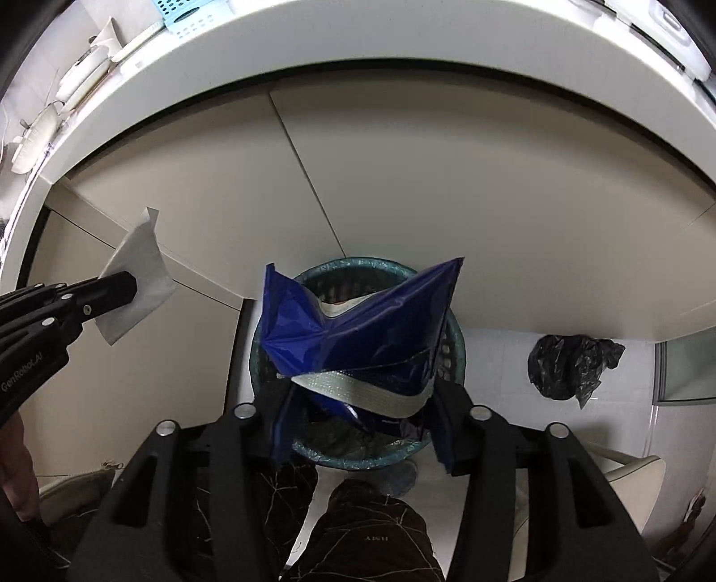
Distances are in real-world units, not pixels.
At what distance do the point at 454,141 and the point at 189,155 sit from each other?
223mm

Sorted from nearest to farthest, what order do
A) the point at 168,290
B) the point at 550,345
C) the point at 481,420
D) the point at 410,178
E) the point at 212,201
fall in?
1. the point at 481,420
2. the point at 168,290
3. the point at 410,178
4. the point at 212,201
5. the point at 550,345

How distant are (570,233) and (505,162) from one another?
0.405 ft

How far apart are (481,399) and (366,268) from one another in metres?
0.640

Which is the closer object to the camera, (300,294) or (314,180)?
(300,294)

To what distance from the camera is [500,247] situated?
0.279m

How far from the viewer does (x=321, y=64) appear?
101mm

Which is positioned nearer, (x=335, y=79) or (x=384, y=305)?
(x=384, y=305)

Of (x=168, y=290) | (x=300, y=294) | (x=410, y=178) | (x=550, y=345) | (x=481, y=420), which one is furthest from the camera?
(x=550, y=345)

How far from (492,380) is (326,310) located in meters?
0.827

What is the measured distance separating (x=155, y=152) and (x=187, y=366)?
604 millimetres

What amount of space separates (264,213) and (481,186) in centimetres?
22.9

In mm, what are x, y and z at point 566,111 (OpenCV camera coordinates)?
(116, -104, 100)

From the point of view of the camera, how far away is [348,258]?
373 millimetres

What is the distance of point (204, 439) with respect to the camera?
6.5 cm

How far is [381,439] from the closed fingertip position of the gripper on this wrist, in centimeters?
27.3

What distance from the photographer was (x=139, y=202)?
26.8cm

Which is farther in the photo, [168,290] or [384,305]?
[168,290]

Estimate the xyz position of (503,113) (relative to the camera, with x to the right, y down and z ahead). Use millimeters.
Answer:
(81, -104, 121)

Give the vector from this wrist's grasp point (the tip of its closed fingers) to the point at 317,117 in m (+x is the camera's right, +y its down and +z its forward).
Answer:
(-0.032, -0.151, 0.023)

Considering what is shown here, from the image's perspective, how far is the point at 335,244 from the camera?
34.7 cm

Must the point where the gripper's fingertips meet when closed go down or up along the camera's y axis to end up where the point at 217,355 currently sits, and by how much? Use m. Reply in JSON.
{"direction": "down", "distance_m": 0.156}

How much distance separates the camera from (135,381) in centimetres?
42.4

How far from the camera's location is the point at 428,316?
0.238ft

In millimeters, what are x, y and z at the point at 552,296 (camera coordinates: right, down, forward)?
(321, 8, 391)

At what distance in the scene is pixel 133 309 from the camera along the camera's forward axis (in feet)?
0.379

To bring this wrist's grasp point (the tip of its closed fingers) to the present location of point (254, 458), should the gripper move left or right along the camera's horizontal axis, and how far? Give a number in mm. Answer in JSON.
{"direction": "left", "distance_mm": 31}
